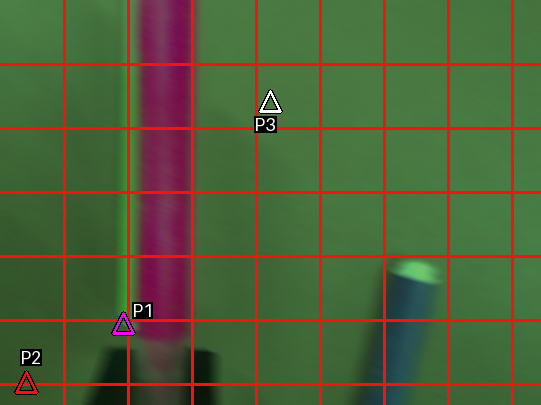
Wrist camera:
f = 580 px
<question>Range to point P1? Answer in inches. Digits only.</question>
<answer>8.5</answer>
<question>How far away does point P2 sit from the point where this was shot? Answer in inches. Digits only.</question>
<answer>8.3</answer>
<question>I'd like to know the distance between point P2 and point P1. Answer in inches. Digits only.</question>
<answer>1.7</answer>
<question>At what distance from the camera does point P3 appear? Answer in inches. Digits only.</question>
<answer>8.7</answer>
